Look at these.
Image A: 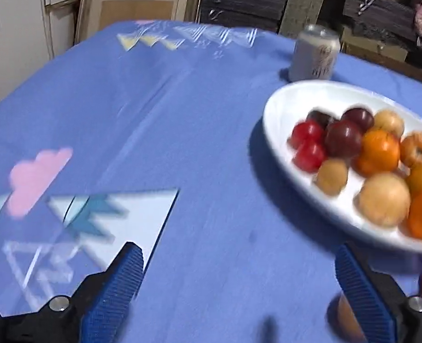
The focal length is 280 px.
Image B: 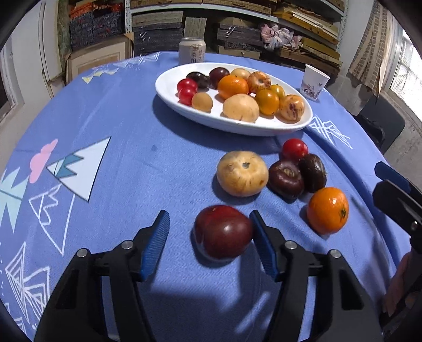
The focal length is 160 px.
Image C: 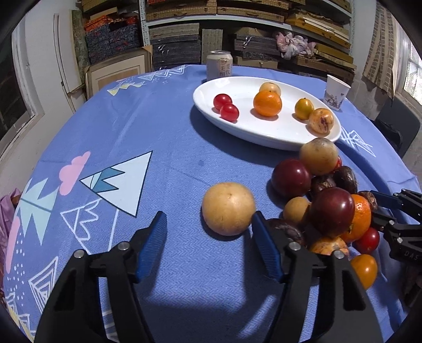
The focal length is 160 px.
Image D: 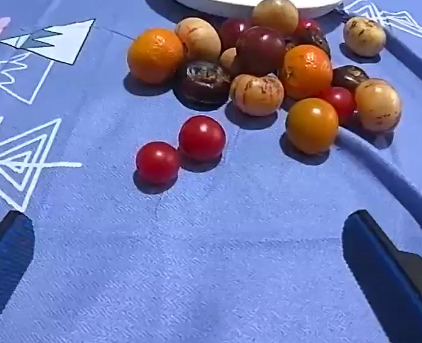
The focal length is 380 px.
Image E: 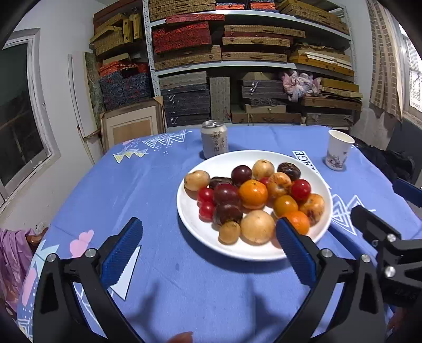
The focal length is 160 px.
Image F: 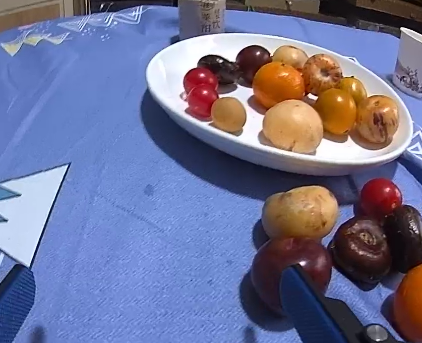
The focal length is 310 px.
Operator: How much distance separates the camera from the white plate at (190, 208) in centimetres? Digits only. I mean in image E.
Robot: 24.5
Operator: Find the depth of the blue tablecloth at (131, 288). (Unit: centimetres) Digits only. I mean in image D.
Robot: 19.1
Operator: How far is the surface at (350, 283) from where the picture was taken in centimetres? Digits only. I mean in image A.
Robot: 9.1
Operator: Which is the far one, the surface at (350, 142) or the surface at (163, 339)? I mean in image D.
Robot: surface at (350, 142)
